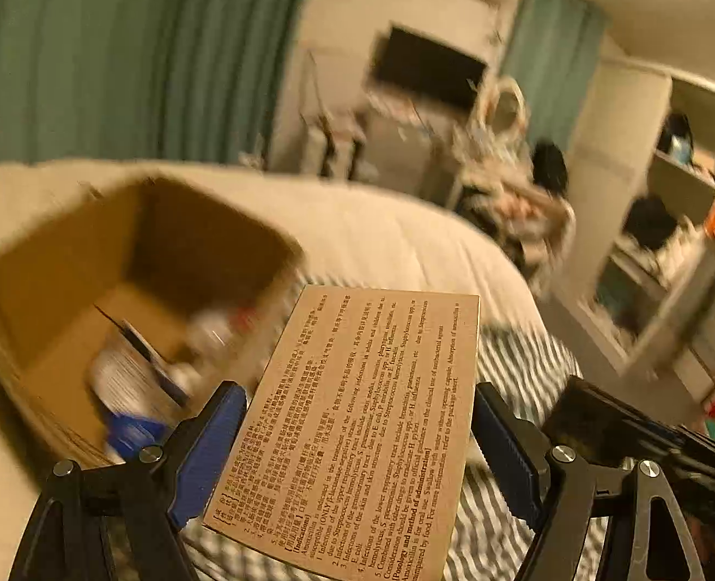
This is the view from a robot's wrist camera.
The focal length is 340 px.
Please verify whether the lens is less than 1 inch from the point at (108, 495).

No

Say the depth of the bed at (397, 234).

Approximately 60.0 centimeters

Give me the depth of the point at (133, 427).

Approximately 21.4 centimeters

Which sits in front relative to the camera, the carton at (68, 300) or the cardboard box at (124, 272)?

The carton

